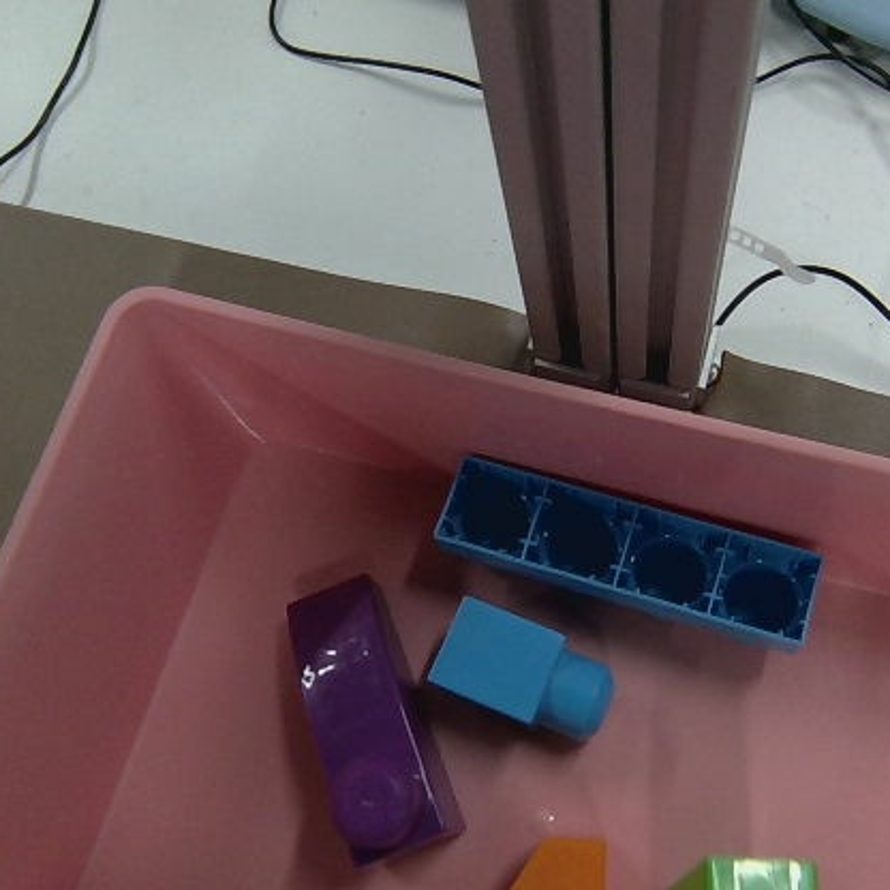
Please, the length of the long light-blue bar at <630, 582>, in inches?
5.0 in
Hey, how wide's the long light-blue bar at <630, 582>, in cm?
3.4 cm
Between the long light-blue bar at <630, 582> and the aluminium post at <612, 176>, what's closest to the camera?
The aluminium post
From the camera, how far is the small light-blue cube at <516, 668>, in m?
0.325 m
